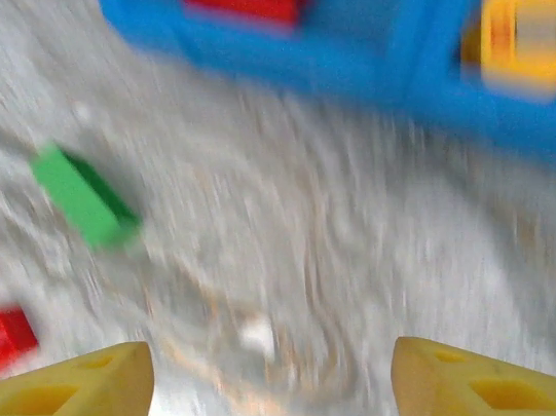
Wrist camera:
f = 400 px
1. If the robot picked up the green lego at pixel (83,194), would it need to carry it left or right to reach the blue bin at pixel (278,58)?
right
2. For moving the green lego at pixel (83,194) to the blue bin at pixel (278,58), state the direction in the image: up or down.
up
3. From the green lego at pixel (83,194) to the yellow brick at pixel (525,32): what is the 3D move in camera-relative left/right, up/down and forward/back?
right by 22.2 cm / up by 7.6 cm / back by 2.7 cm
